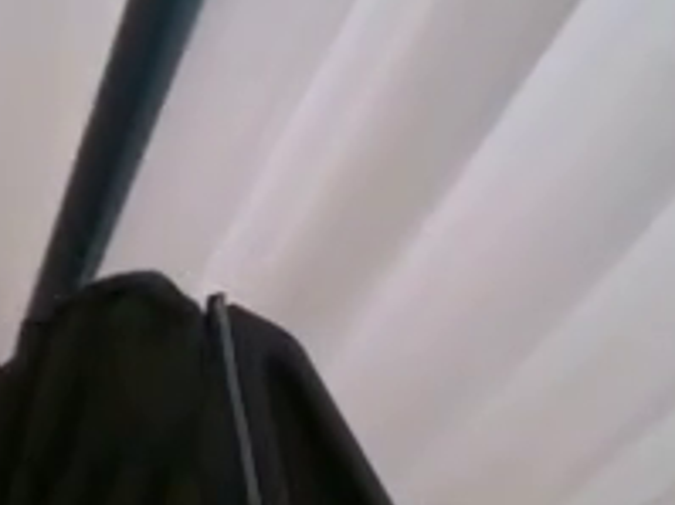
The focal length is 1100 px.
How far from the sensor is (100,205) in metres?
0.355

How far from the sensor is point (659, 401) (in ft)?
4.108

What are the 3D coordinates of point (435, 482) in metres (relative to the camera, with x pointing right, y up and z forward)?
(0.116, -0.279, 1.356)

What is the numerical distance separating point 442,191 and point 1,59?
0.380 meters

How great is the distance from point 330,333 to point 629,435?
0.400 metres

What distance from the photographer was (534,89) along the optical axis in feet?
2.926

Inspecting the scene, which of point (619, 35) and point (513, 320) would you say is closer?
point (619, 35)

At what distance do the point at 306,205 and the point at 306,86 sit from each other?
146 mm

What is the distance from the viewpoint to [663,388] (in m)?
1.229

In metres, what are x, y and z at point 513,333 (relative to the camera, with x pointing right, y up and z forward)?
(0.167, -0.083, 1.136)

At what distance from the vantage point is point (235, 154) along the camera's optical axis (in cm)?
89.1

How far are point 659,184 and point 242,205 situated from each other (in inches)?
13.42

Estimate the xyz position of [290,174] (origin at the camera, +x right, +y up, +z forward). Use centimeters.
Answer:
(-4.1, 6.2, 93.2)

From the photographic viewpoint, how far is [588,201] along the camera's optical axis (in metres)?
0.997

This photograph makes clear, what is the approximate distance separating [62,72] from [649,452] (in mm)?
842

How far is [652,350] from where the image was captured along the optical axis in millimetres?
1178

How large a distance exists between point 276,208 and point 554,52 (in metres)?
0.246

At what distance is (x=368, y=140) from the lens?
92.4cm

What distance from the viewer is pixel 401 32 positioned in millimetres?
846
